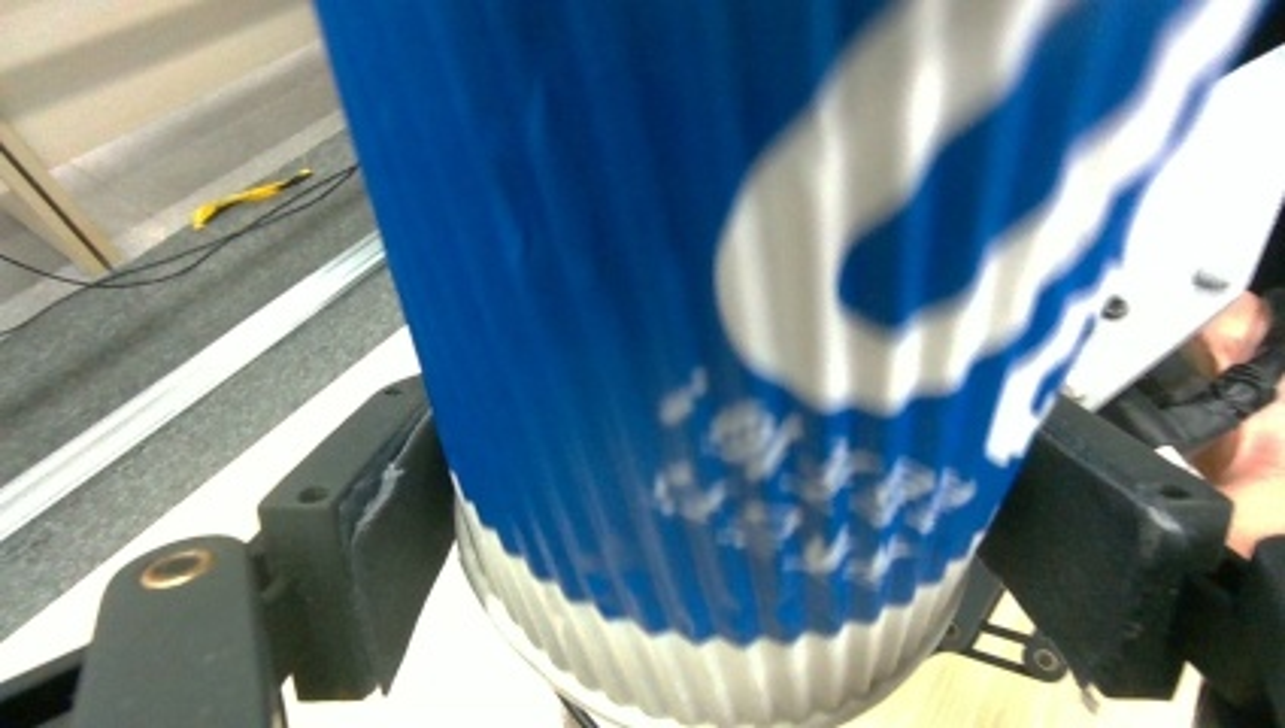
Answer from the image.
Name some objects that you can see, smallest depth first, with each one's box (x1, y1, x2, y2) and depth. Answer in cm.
- black cable: [1100, 288, 1285, 455]; 14.7 cm
- yellow hand tool: [191, 170, 312, 231]; 151.9 cm
- black cable: [0, 164, 358, 340]; 160.9 cm

